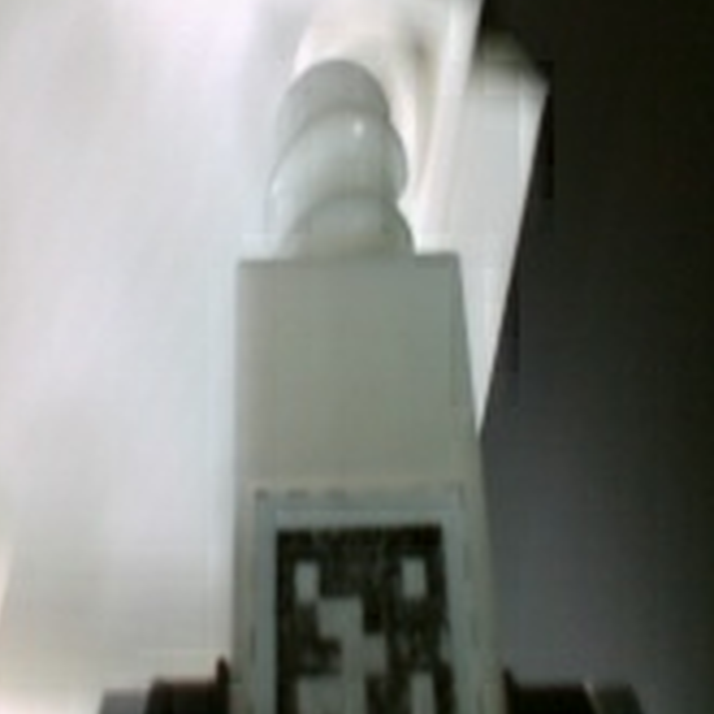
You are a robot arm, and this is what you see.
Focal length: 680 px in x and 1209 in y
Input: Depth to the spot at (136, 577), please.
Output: 24.6 centimetres
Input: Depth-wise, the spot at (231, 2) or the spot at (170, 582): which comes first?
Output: The spot at (231, 2)
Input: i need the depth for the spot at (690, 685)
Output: 30.8 centimetres
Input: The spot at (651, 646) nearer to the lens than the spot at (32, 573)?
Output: No
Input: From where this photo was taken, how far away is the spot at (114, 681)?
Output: 25.4 centimetres
